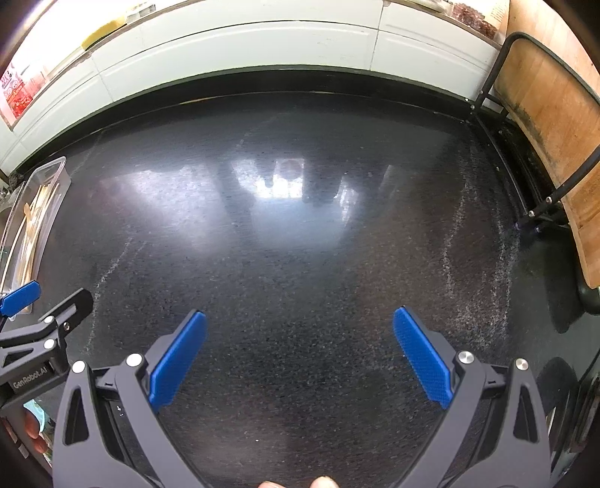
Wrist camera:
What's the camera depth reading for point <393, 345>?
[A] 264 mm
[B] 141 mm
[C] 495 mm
B
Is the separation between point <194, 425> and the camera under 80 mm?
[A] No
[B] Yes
A
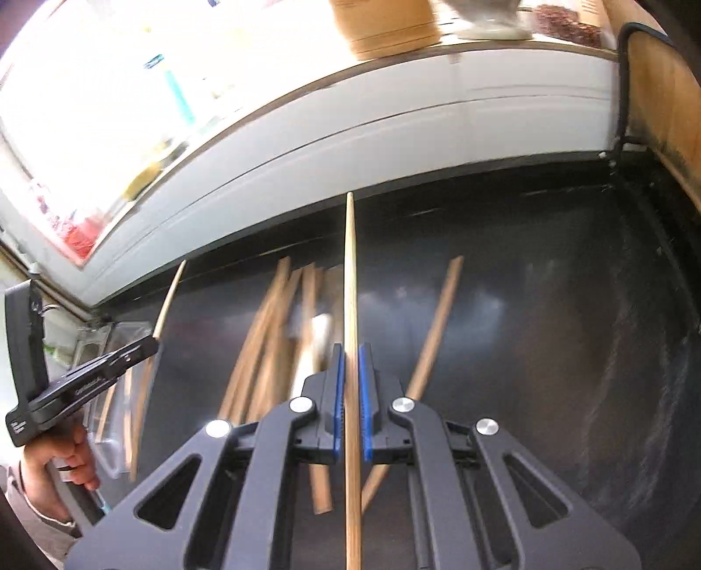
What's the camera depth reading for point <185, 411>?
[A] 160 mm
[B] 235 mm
B
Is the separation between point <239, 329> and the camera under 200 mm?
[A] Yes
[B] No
B
